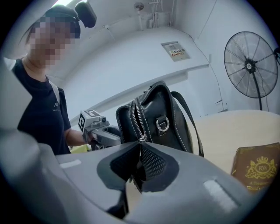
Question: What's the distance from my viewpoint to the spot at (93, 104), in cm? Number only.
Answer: 114.8

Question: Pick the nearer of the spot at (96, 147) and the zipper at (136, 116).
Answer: zipper at (136, 116)

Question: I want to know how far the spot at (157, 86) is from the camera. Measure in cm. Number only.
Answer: 10.6

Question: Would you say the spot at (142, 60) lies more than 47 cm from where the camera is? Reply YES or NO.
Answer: YES

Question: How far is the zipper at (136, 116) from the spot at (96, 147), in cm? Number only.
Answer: 20.6

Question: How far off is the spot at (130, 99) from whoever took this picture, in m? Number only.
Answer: 1.166

